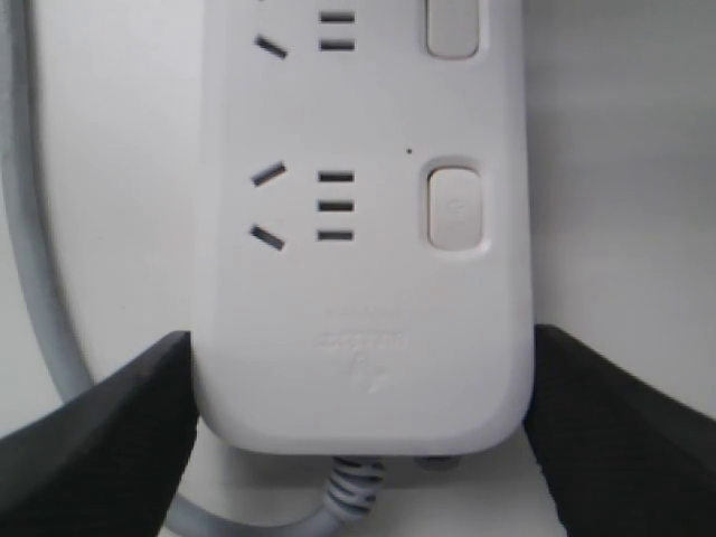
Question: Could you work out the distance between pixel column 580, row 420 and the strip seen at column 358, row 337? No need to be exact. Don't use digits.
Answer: four centimetres

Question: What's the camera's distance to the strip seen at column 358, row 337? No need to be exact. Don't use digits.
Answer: eleven centimetres

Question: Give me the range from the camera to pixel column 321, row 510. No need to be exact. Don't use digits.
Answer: thirteen centimetres

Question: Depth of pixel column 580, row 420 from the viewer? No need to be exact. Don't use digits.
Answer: ten centimetres

